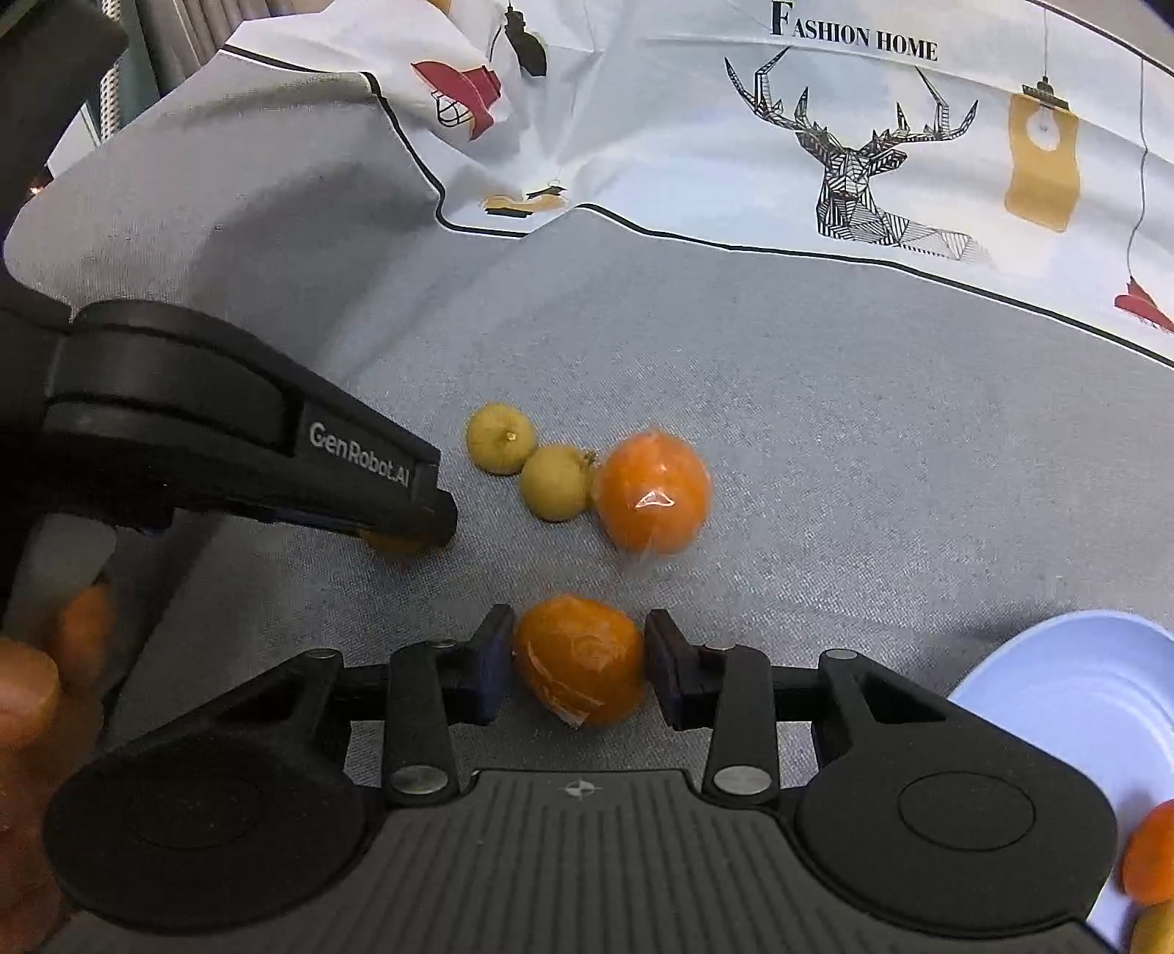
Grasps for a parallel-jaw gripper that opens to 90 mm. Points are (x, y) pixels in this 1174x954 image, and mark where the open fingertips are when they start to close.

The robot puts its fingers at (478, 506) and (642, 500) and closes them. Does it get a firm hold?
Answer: No

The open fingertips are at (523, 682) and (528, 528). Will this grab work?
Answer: No

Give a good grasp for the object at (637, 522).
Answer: [[567, 519], [739, 509]]

